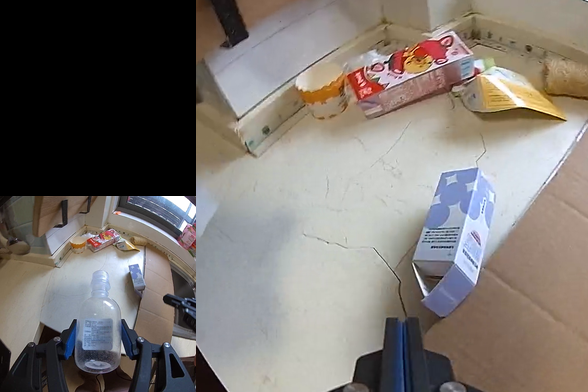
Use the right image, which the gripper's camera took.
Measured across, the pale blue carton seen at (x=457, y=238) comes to 4.7 cm.
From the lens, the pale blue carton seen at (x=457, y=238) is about 20.7 cm away.
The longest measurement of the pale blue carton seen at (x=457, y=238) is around 10.8 cm.
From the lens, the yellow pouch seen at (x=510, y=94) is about 28.8 cm away.
